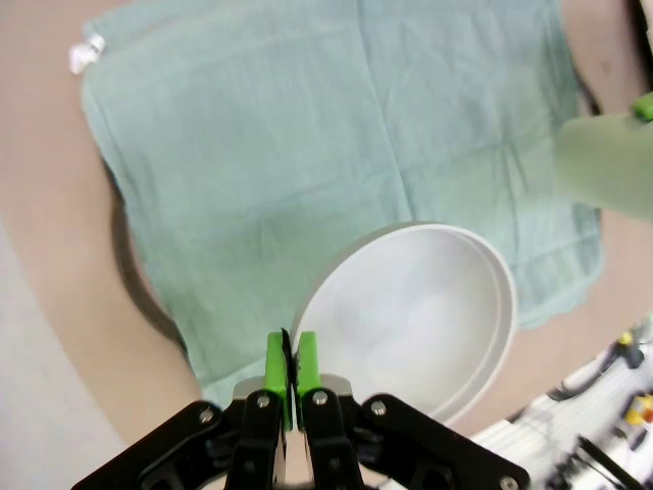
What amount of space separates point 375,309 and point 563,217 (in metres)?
0.26

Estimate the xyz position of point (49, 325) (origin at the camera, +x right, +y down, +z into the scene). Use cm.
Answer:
(-22.7, 6.1, 25.1)

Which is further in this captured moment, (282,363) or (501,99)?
(501,99)

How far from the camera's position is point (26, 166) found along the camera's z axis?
0.22 meters

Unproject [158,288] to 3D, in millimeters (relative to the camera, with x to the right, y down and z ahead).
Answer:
(-115, 25, 249)

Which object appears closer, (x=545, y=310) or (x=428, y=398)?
(x=428, y=398)

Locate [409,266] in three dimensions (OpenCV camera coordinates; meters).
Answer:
(0.043, 0.007, 0.173)

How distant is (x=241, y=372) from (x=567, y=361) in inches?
14.85

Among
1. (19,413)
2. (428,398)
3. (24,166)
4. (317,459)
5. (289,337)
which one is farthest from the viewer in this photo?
(19,413)

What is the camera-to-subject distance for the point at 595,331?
36.6cm

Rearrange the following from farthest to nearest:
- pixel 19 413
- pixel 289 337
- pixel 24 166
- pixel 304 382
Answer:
pixel 19 413, pixel 24 166, pixel 289 337, pixel 304 382

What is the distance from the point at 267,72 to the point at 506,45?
0.21 m

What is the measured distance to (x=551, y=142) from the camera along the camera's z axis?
0.29m

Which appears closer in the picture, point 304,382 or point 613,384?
point 304,382

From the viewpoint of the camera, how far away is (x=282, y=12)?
0.22 metres

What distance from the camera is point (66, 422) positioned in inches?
10.84

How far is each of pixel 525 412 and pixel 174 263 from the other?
0.65 m

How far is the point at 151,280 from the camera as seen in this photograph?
0.808 ft

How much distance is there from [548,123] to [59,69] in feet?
1.36

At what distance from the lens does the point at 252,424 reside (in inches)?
3.77

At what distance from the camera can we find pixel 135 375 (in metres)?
0.28

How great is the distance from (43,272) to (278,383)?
24.3cm

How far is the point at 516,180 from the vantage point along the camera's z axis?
0.950 feet
